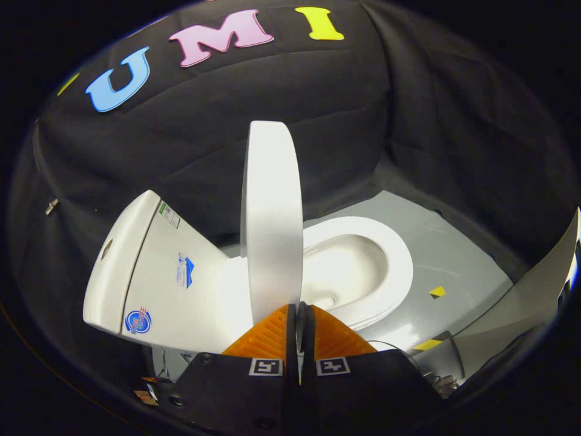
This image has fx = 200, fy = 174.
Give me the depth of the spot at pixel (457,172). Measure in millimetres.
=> It's 663 mm away.
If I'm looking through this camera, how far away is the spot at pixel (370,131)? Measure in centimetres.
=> Around 82.4 cm.
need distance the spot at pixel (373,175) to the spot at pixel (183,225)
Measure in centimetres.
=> roughly 101.8 cm
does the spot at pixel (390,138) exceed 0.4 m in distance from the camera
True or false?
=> true
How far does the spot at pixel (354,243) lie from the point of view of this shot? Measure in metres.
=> Depth: 0.536 m.
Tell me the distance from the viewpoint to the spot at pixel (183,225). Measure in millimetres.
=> It's roughly 404 mm from the lens.
